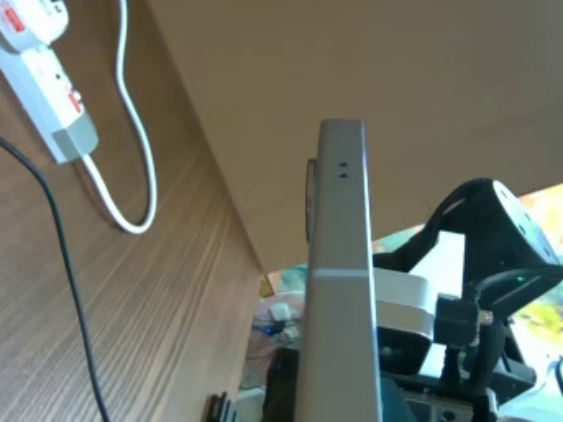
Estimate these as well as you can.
the surface at (222, 247) to the surface at (319, 255) dist = 0.775 metres
the surface at (28, 256) to the surface at (453, 253) dist = 0.353 metres
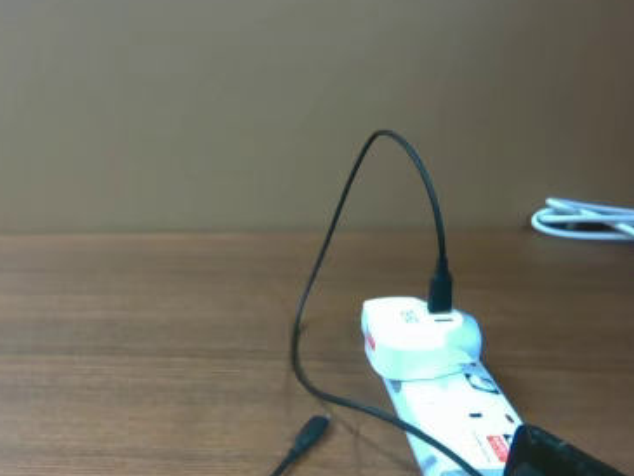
the surface at (14, 7) to the surface at (629, 426) dist = 0.607 metres
the surface at (402, 80) to the surface at (44, 400) dist = 0.441 metres
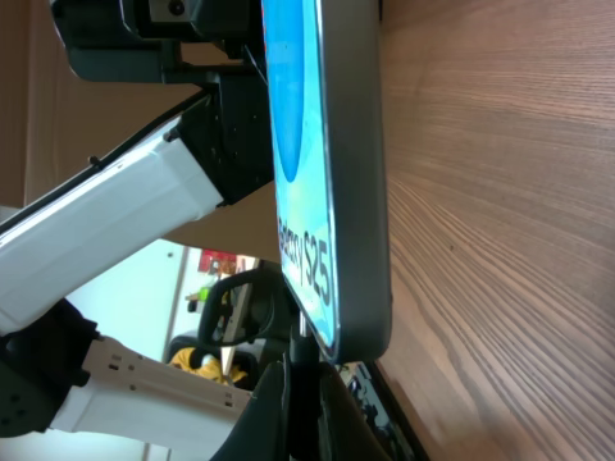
the surface at (142, 48) to the surface at (501, 160) dist = 0.342 metres
the surface at (411, 154) to the surface at (272, 415) dist = 0.556 metres
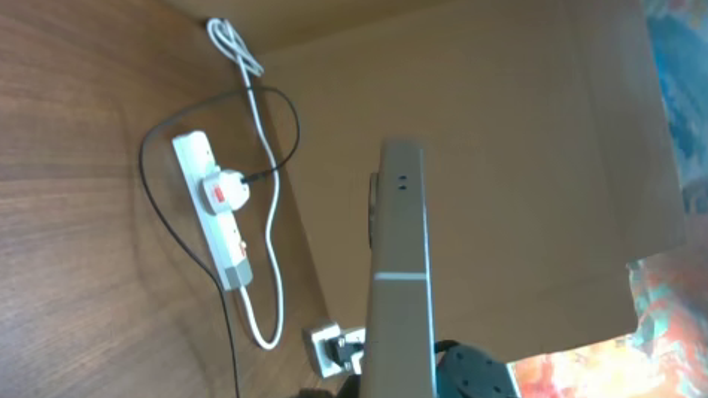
the surface at (371, 61) to the surface at (379, 64) dist = 0.016 metres
the surface at (365, 163) to the surface at (35, 108) dist = 0.664 metres
